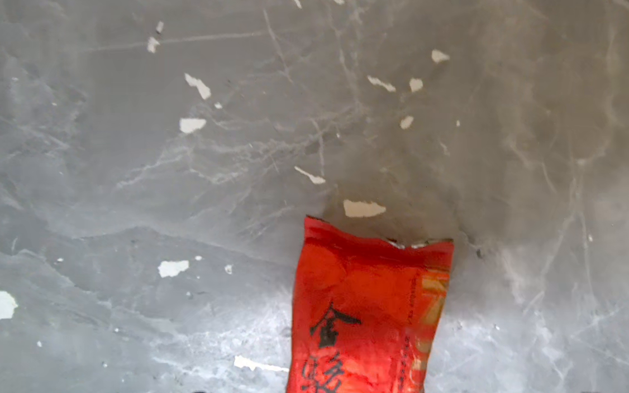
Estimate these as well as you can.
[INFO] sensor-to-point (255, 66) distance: 15.1 cm
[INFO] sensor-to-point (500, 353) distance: 14.8 cm
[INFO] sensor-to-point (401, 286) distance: 13.1 cm
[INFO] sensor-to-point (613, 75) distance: 12.6 cm
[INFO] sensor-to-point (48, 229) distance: 17.5 cm
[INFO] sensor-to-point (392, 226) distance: 14.9 cm
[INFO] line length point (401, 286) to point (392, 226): 2.6 cm
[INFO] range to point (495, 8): 13.1 cm
